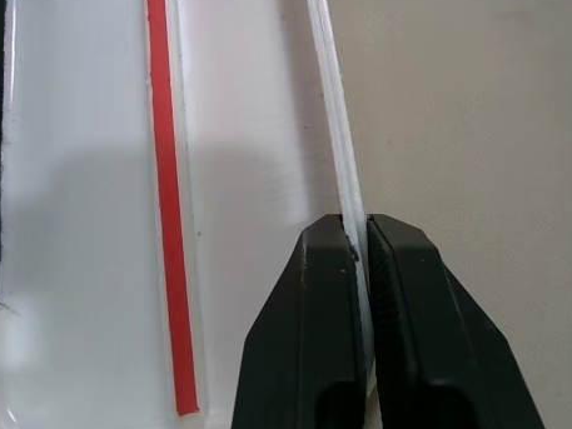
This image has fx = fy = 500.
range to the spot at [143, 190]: 12 cm.
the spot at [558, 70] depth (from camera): 12 cm.
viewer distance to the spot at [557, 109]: 11 cm.
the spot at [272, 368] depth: 6 cm.
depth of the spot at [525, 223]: 11 cm.
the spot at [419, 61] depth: 12 cm.
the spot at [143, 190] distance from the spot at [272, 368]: 7 cm.
